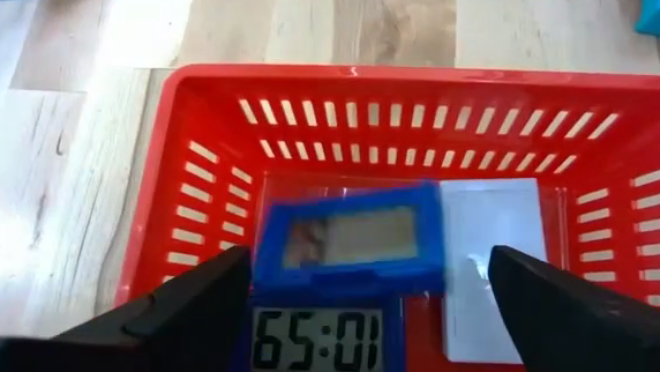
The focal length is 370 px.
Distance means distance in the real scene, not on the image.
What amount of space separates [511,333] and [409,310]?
0.048 metres

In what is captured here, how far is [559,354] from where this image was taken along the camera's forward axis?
0.252 ft

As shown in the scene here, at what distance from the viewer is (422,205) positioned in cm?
12.8

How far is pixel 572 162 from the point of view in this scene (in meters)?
0.129

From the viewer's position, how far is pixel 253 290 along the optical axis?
124mm

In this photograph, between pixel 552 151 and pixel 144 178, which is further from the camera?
pixel 552 151

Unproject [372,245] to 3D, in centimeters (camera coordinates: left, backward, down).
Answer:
(-1.4, -12.5, 2.0)

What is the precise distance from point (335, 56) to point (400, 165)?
0.065 m

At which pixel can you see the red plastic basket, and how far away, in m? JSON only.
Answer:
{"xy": [199, 134], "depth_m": 0.119}

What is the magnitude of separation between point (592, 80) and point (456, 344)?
8.6 centimetres

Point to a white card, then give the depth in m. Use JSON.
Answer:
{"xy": [493, 218], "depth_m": 0.127}

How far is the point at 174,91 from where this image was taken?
0.360ft

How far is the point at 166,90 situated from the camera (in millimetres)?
110

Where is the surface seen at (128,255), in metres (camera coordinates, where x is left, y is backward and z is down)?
(0.053, -0.099, 0.019)

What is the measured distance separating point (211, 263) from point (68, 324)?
0.107 meters

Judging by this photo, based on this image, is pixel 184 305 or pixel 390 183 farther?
pixel 390 183

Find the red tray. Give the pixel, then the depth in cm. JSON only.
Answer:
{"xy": [199, 99], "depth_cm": 11.6}

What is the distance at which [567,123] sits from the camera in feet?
0.360

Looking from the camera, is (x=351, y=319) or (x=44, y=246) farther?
(x=44, y=246)

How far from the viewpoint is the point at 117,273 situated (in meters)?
0.156
